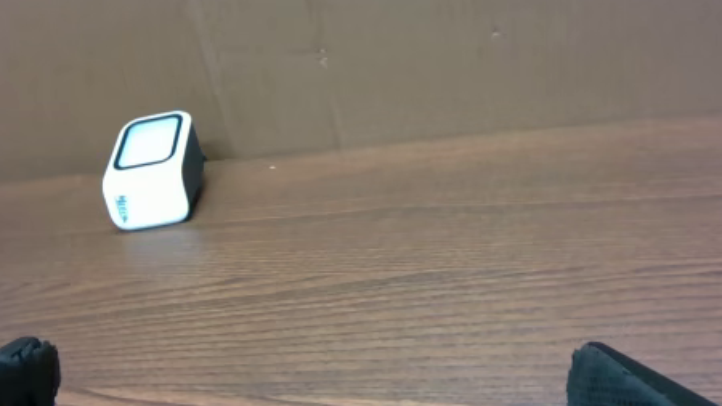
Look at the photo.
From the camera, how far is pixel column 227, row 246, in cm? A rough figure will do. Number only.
50
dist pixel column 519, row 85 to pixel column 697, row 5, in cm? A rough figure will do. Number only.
18
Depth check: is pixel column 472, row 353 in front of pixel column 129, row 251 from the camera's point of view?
Yes
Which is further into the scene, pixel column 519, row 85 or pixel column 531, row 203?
pixel column 519, row 85
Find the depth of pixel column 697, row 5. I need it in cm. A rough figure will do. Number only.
53
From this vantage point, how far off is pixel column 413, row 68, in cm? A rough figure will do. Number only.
60
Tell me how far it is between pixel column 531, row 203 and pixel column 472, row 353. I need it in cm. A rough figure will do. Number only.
19
